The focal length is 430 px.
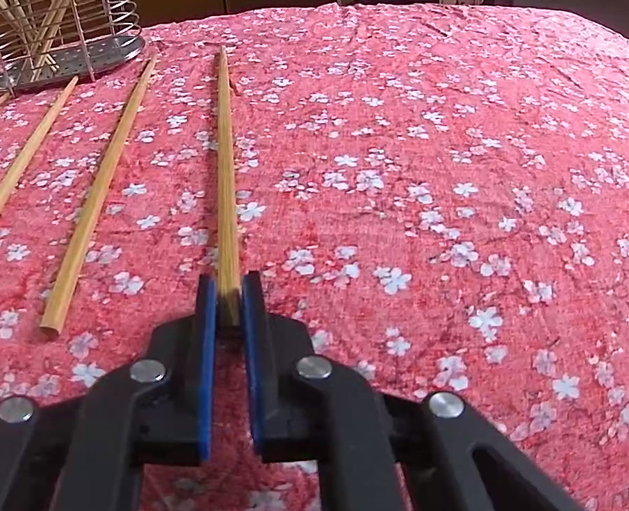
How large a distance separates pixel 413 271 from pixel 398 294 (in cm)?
1.2

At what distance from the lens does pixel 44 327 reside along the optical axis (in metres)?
0.12

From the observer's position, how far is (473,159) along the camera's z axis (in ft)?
0.64

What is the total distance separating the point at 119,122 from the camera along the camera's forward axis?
223mm

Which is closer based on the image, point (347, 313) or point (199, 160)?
point (347, 313)

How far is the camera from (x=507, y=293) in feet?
0.45

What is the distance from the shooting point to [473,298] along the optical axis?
0.14 m

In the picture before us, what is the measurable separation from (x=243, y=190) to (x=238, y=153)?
30mm

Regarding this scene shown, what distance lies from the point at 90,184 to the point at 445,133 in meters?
0.18

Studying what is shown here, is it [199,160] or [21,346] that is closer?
[21,346]

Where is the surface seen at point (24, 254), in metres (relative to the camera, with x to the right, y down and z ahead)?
(-0.115, 0.003, 0.144)

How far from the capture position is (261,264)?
5.75 inches

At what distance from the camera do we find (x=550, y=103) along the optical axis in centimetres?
24.6

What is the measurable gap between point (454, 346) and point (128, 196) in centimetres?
14.3

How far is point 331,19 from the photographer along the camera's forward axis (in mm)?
382

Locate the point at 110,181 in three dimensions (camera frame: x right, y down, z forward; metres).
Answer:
(-0.092, -0.032, 0.176)

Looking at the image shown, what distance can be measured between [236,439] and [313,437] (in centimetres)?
4.1

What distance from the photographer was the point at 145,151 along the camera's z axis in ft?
0.65

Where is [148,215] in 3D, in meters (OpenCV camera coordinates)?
(-0.067, -0.015, 0.163)

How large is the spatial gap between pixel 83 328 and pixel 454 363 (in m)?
0.12

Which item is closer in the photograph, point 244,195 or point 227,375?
point 227,375

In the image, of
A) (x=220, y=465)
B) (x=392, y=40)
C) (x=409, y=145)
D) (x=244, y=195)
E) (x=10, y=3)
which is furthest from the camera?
(x=392, y=40)

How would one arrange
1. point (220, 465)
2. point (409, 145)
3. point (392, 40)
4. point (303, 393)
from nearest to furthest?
point (303, 393)
point (220, 465)
point (409, 145)
point (392, 40)
